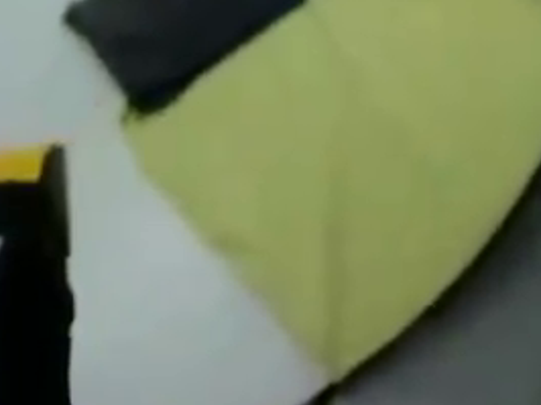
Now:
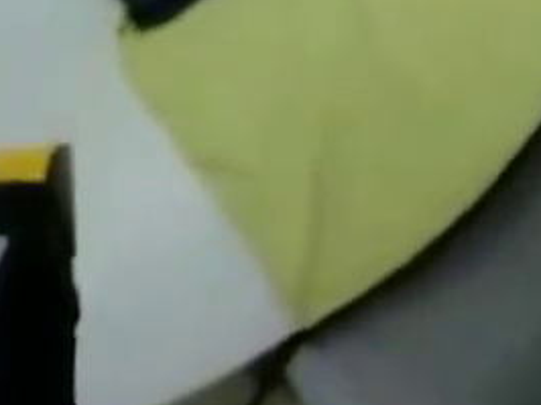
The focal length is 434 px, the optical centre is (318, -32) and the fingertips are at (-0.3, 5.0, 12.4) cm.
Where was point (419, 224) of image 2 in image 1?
[437, 269]
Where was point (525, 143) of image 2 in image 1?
[530, 182]
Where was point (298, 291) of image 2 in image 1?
[325, 348]
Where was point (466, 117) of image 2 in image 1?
[469, 163]
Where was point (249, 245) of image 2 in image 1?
[272, 311]
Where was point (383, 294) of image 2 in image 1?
[412, 336]
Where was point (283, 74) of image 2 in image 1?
[285, 145]
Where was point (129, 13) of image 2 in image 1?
[129, 100]
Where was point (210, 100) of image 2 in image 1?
[217, 179]
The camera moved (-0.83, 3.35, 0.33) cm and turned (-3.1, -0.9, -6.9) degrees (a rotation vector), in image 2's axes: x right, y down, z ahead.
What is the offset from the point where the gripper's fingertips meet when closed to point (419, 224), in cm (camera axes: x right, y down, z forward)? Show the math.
Same point in image 1: (437, 269)
Lens distortion: too large to triangulate
Depth by eye ≈ 21.2 cm
Right of the camera ≈ 5.8 cm
Down from the camera ≈ 14.7 cm
Offset = (right, down, depth) − fingertips = (5.8, 14.7, 21.2) − (-0.3, 5.0, 12.4) = (6.1, 9.7, 8.8) cm
Would the fingertips close on that exact spot? no
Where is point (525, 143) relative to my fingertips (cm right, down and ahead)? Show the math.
Same point in image 1: (530, 182)
Lens distortion: too large to triangulate
Depth by eye ≈ 25.2 cm
Right of the camera ≈ 14.0 cm
Down from the camera ≈ 11.9 cm
Offset = (right, down, depth) − fingertips = (14.0, 11.9, 25.2) − (-0.3, 5.0, 12.4) = (14.3, 6.9, 12.8) cm
Would the fingertips close on that exact spot? no
